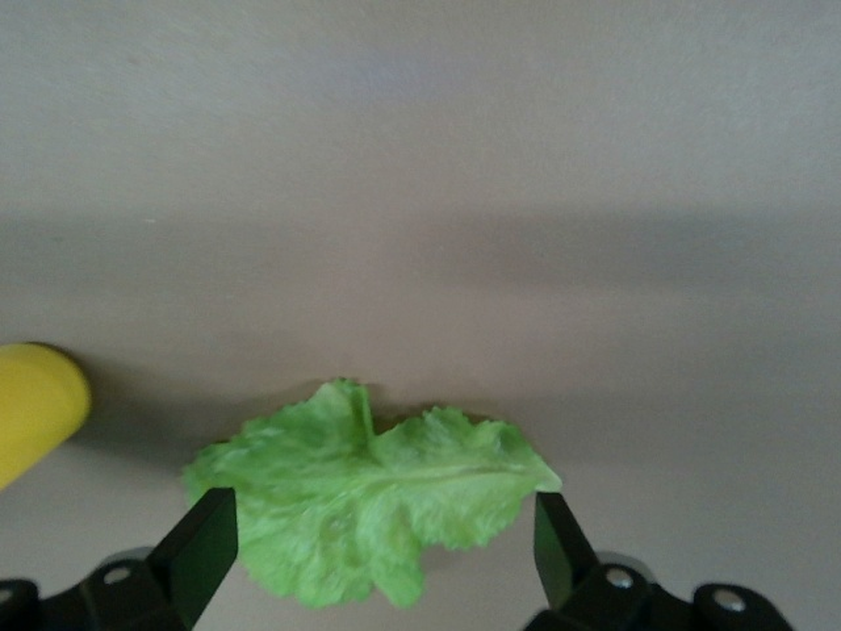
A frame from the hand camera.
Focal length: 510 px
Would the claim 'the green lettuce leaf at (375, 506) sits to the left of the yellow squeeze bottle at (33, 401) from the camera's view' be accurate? No
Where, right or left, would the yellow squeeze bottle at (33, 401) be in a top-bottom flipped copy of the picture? Left
